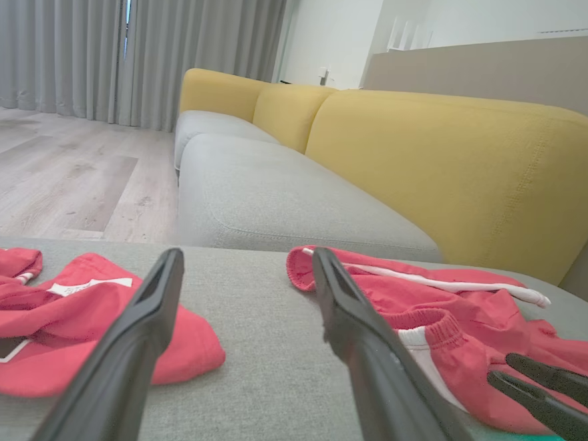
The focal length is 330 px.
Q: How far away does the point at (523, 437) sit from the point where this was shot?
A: 230 mm
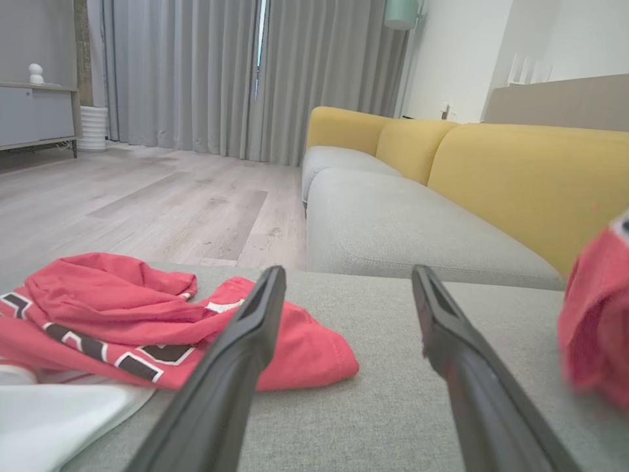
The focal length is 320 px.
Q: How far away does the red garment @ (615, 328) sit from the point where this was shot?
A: 223 mm
